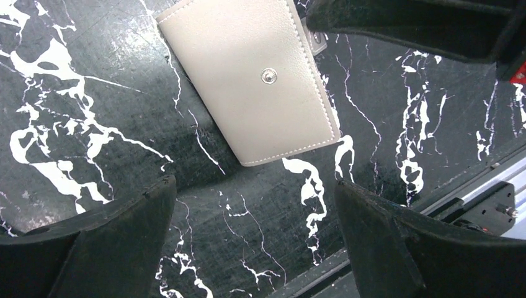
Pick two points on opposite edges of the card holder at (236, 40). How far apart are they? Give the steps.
True size ≈ 7.1 cm
Edges: (197, 92), (310, 52)
Size in pixels = √((310 − 197)² + (92 − 52)²) = 120 px
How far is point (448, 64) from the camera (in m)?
0.24
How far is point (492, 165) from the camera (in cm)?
30.2
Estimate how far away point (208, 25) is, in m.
0.14
